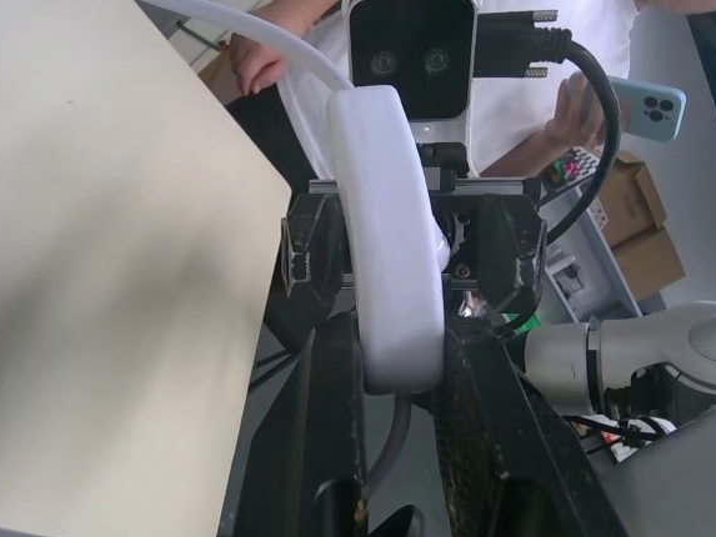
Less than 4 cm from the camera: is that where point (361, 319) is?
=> No.
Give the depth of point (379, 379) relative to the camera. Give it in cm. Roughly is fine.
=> 8
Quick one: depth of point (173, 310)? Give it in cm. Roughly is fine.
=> 37
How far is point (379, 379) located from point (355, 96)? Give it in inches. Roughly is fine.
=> 2
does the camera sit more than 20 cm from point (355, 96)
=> No.
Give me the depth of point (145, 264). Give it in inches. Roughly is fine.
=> 15
